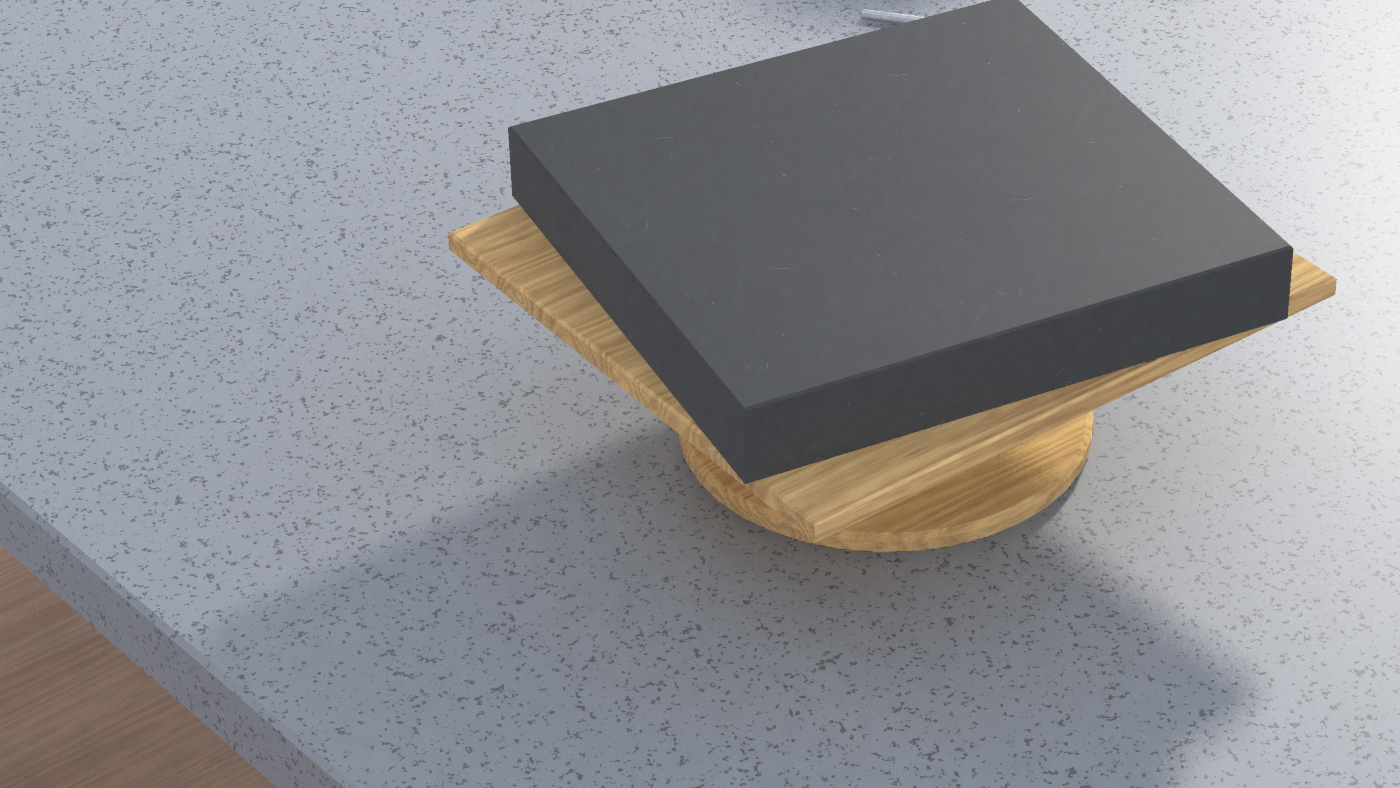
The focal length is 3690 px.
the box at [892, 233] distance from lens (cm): 114.5
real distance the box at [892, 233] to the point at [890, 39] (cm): 11.9
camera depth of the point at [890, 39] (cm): 124.1
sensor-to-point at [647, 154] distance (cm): 118.6
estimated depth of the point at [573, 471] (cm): 121.2
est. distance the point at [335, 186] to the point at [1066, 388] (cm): 34.6
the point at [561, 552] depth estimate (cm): 117.7
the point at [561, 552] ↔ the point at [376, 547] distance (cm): 6.0
